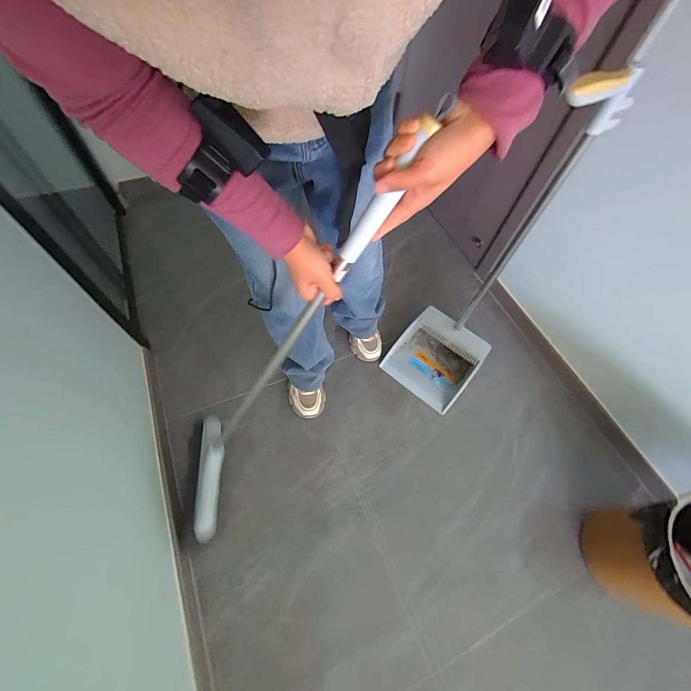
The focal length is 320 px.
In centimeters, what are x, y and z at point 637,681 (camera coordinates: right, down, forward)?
(78.7, 90.3, 86.7)

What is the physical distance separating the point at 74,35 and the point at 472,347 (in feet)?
3.337

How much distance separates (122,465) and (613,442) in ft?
4.427

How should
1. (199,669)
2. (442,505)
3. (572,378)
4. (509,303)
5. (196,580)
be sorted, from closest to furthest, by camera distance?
(199,669) → (196,580) → (442,505) → (572,378) → (509,303)

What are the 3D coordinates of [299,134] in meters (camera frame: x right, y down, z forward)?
(-0.057, -0.265, 0.406)

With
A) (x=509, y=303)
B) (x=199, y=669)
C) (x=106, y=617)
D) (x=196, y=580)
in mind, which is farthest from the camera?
(x=509, y=303)

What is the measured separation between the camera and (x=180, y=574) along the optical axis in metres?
0.742

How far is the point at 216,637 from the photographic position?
72.4 centimetres

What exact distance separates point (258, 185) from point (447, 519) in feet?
2.996

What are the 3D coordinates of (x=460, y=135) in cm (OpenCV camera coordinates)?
(10.3, -18.8, 28.8)

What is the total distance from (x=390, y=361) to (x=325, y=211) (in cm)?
61.8

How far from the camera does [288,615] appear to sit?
2.485 ft

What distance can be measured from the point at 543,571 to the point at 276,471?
737 mm

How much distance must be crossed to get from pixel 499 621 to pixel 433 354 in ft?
2.351

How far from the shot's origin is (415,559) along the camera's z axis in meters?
0.826

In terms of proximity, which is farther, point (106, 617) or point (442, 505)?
point (442, 505)

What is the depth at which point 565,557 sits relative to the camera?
2.798ft

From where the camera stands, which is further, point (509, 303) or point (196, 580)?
point (509, 303)

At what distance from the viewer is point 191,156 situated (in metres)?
0.302

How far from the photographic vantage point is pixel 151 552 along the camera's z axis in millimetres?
724

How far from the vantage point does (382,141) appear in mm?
507

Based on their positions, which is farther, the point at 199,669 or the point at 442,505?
the point at 442,505

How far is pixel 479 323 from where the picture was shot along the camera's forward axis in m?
1.174
